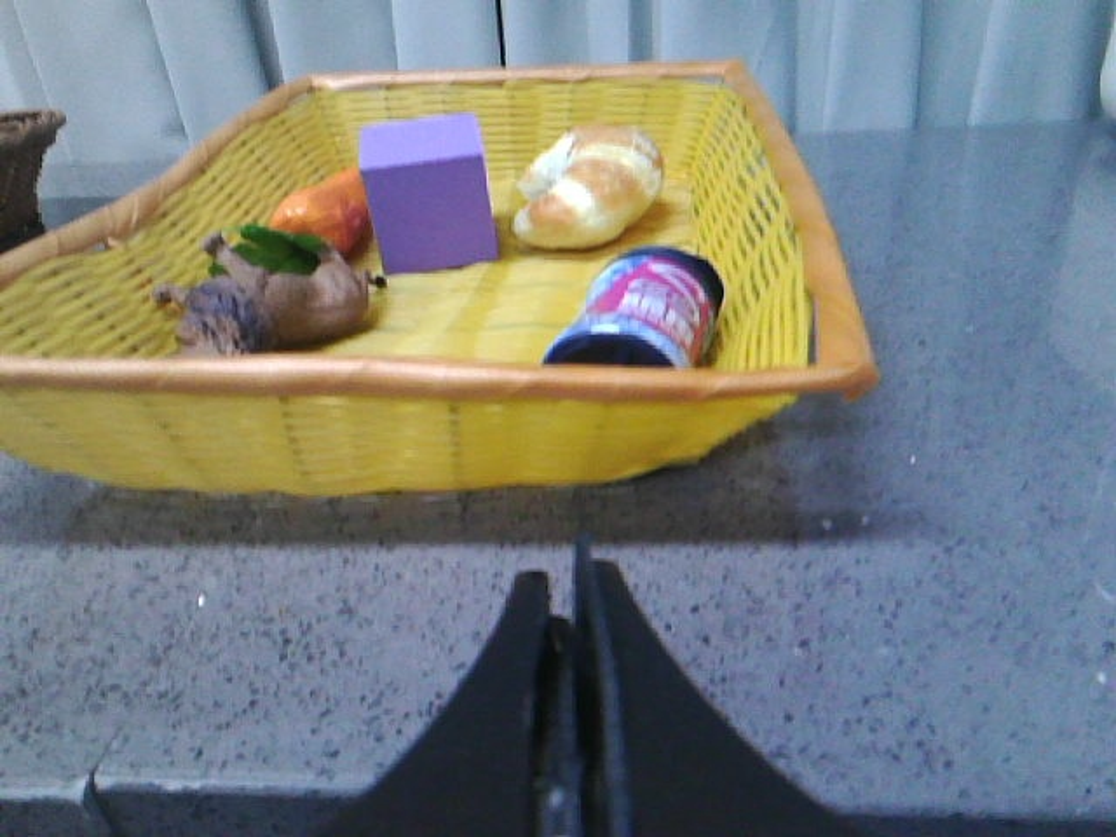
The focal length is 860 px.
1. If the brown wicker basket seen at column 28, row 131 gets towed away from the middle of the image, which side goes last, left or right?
right
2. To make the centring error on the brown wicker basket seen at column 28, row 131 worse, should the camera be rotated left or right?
right
